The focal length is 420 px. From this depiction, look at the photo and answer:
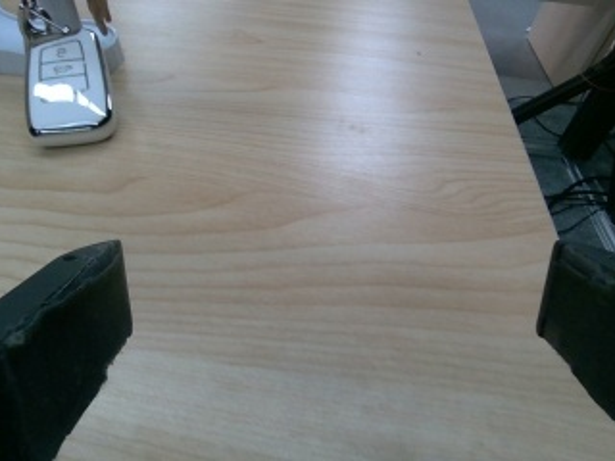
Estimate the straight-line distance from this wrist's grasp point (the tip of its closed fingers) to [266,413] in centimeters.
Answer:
5.9

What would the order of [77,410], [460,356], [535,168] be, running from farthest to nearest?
[535,168], [460,356], [77,410]

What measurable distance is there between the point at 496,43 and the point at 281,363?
2041 millimetres

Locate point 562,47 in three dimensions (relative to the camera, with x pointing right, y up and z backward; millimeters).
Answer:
(965, 697, -1591)

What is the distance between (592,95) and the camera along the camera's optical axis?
3.887 ft

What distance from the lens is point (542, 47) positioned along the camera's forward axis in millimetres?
1721

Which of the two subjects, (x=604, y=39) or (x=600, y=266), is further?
(x=604, y=39)

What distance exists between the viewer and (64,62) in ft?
0.696

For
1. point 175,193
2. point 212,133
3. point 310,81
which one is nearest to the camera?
point 175,193

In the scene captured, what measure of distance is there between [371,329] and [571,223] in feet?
3.819

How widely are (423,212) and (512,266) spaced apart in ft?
0.145

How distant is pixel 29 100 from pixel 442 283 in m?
0.213

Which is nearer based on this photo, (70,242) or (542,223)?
(70,242)

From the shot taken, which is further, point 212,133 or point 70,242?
point 212,133

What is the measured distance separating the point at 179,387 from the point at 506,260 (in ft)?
0.461

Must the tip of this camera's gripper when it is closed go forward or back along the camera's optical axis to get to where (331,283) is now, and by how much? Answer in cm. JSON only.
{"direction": "forward", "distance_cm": 5.4}

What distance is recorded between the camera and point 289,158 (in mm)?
216

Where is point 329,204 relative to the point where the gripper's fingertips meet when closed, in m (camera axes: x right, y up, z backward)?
(0.004, 0.019, -0.083)

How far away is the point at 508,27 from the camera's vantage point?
192.5 cm

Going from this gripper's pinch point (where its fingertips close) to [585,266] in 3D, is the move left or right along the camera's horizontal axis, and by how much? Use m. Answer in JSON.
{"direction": "right", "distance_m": 0.044}

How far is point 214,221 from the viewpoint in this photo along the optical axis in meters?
0.184

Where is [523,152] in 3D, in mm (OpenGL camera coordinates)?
(120, 43, -233)

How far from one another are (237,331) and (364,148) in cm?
12.4

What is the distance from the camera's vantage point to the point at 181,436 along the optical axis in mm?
126

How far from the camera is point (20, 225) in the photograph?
175 millimetres

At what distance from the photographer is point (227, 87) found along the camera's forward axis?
25.8 cm

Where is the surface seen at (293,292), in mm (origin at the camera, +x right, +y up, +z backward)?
(-6, -24, -163)
